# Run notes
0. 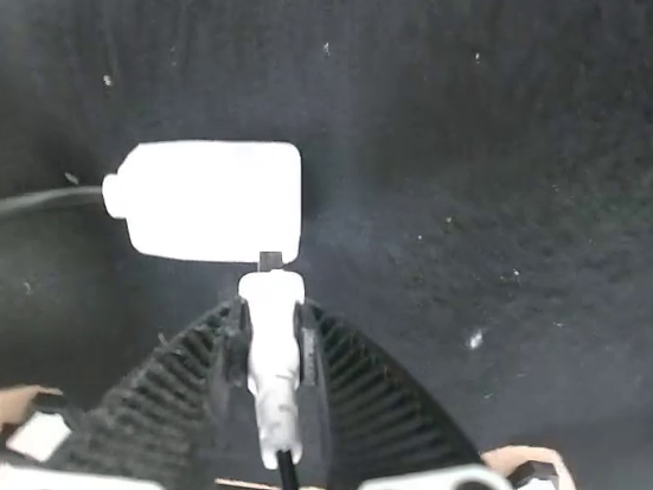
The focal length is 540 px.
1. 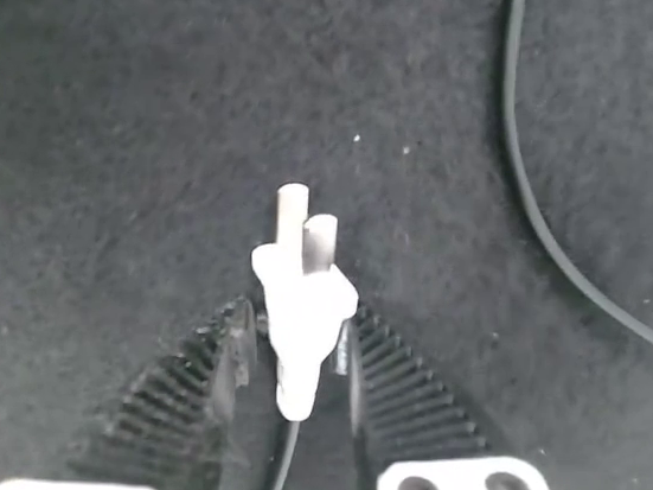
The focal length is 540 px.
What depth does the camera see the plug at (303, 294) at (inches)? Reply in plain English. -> 4.4 in or so.
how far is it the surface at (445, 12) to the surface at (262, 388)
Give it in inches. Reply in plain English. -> My estimate is 3.5 in.
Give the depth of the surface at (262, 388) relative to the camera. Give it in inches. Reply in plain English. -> Maybe 4.9 in.
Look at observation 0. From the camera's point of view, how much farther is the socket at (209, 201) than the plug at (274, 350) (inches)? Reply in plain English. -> My estimate is 0.8 in.
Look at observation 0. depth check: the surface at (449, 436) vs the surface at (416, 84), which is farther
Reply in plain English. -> Looks like the surface at (416, 84).
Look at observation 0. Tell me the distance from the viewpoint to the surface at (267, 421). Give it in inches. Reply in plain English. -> About 4.5 in from the camera.
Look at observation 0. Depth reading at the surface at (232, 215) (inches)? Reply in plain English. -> About 5.7 in.
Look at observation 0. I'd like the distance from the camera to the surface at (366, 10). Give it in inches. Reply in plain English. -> About 5.3 in.
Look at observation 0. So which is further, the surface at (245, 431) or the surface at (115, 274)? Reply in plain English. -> My answer is the surface at (245, 431).
